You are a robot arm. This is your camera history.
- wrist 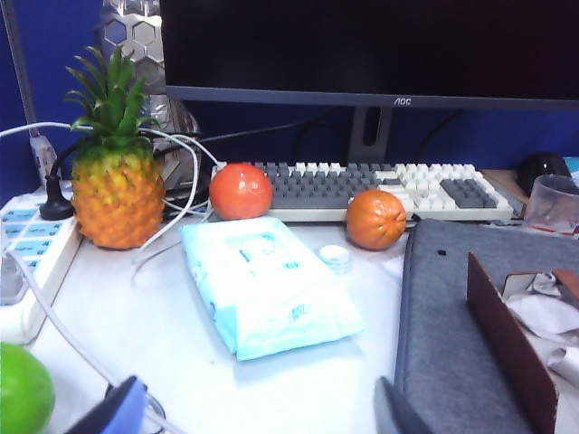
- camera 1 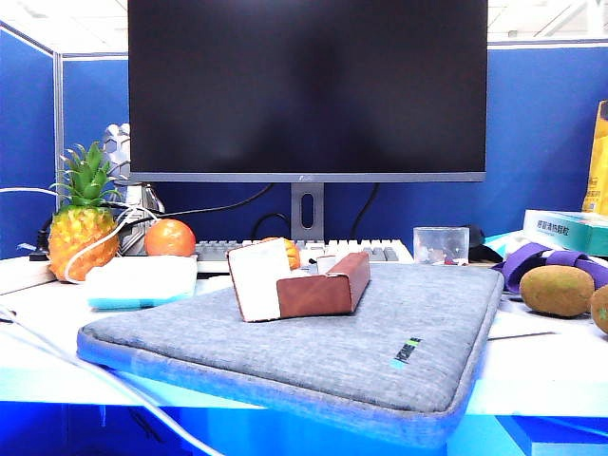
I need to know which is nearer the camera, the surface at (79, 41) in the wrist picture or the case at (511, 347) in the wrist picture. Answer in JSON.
{"estimate": "case at (511, 347) in the wrist picture"}

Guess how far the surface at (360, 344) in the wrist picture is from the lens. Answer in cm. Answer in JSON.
{"estimate_cm": 37.7}

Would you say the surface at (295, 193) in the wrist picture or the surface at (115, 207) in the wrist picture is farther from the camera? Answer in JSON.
{"estimate": "surface at (295, 193) in the wrist picture"}

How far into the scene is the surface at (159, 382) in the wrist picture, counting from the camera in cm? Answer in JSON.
{"estimate_cm": 32.8}

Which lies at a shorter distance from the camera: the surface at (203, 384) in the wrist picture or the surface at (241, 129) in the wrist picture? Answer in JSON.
{"estimate": "surface at (203, 384) in the wrist picture"}

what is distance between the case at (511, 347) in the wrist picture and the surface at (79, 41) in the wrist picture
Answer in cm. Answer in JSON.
{"estimate_cm": 64.9}

